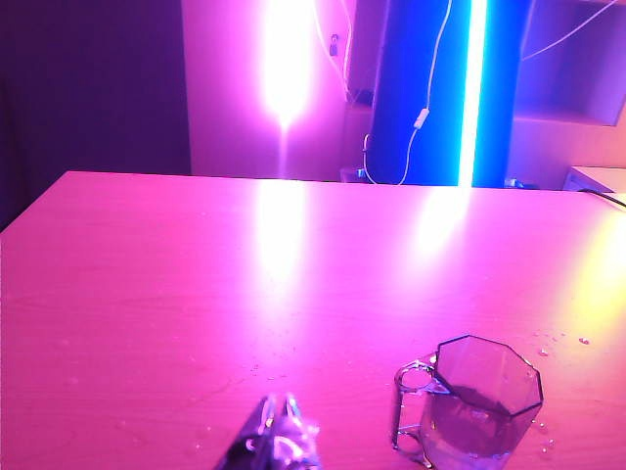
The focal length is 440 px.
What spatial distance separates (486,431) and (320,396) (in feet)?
0.546

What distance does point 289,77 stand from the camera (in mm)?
1373

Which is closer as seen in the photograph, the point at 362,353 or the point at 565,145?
the point at 362,353

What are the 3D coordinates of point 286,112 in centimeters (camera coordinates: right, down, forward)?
(-11.3, -39.7, 142.3)

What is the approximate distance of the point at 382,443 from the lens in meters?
0.392

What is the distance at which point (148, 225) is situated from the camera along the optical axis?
69.9cm

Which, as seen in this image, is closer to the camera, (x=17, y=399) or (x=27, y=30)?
(x=17, y=399)

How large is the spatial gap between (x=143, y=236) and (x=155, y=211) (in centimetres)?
8.7

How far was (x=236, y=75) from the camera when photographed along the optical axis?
4.462 ft

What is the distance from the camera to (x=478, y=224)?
805mm

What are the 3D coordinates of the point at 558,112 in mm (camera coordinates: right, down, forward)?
(860, -451, 1622)

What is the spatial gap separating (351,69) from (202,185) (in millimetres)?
778

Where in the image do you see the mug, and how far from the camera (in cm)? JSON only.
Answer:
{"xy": [484, 406], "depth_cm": 30.9}

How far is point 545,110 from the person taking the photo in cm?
162.4

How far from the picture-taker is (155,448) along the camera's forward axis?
0.369m

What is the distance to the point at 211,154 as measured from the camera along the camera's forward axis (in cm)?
147.9

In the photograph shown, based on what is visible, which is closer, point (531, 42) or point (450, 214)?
point (450, 214)

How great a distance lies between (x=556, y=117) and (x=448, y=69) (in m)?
0.571
